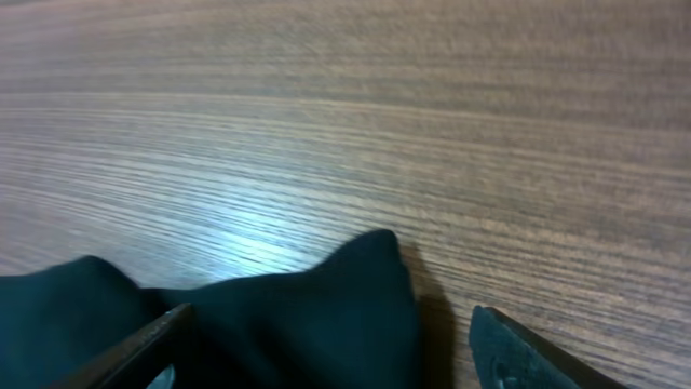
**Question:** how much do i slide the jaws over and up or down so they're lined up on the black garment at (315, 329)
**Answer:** left: 0.3 inches, then down: 0.4 inches

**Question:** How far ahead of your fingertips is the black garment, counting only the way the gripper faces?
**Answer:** 0.3 inches

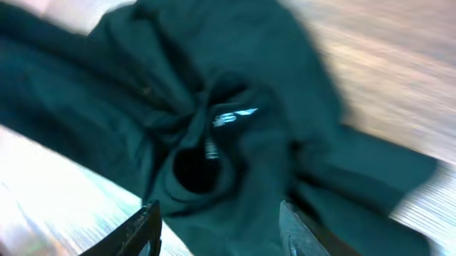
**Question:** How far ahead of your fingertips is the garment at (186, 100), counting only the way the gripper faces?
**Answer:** 5.9 inches

